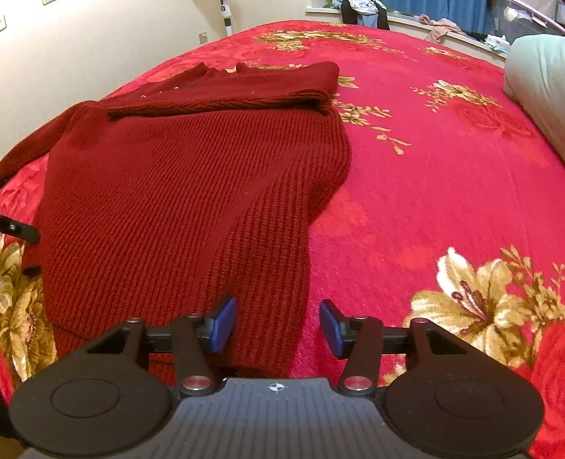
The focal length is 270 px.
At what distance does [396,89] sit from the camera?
468 mm

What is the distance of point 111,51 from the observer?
1120 mm

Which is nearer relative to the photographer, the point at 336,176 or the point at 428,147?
the point at 336,176

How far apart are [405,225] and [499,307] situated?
120 mm

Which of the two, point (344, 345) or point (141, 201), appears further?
point (141, 201)

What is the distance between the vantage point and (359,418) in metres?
0.044

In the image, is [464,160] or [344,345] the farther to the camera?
[464,160]

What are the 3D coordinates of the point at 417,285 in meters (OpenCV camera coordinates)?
(0.109, 0.044, 0.198)

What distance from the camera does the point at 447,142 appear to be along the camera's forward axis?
1.118ft

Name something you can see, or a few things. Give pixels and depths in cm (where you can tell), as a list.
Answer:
- dark red knitted sweater (178,185)
- big bed (426,177): 28.4 cm

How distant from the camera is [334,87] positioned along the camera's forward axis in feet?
1.330

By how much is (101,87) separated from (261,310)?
1.721 metres

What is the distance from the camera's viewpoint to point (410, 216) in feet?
0.802

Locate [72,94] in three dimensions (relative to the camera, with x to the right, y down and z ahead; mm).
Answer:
(-1143, -761, 1020)

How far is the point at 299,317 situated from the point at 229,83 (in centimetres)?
43.5

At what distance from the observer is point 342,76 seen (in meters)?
0.507

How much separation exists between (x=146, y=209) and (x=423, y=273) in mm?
239

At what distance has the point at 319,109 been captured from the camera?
35.5 cm
